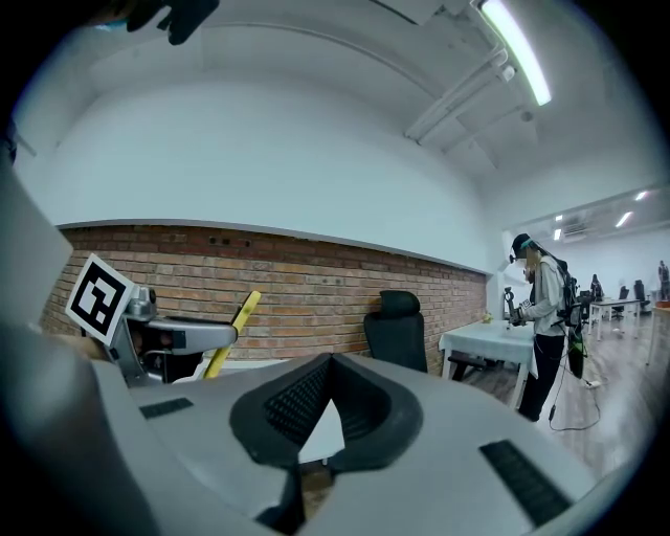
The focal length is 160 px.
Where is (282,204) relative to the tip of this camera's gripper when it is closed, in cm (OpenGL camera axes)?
(-25.2, 38.3, -61.7)

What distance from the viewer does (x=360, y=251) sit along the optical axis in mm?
1010

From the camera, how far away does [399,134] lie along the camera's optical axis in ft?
3.989

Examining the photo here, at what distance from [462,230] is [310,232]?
160.7 cm

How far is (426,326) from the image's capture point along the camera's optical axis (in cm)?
117.9

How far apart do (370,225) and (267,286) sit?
2.196 feet

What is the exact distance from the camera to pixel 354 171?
0.921 metres

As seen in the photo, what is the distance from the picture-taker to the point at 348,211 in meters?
0.860

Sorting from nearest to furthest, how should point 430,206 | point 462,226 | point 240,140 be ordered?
point 240,140, point 430,206, point 462,226

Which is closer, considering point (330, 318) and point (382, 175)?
point (330, 318)

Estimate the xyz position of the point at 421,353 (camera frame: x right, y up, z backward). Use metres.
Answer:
(0.563, -0.531, -0.890)

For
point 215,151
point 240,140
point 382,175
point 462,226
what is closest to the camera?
point 215,151

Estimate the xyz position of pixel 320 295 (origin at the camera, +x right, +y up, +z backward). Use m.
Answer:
(-0.079, -0.135, -0.878)

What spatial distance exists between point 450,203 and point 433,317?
3.847ft

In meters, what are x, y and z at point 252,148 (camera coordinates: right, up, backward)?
(-0.454, 0.685, -0.686)

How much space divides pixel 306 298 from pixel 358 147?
1.113m

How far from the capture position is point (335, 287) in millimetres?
917

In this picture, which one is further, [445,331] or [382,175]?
[445,331]

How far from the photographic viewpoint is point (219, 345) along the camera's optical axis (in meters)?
0.145

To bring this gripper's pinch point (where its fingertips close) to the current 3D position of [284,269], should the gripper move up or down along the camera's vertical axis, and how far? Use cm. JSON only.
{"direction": "up", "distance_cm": 6.5}

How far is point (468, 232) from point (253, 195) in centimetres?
204.9

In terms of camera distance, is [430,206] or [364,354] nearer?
[364,354]

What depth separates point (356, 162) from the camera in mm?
939

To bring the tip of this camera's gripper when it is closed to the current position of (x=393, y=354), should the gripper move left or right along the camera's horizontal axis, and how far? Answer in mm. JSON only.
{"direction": "right", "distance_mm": 341}

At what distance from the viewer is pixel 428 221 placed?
1.146 metres

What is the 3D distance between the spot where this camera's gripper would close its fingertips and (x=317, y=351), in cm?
82.9

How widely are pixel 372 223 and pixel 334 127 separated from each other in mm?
799
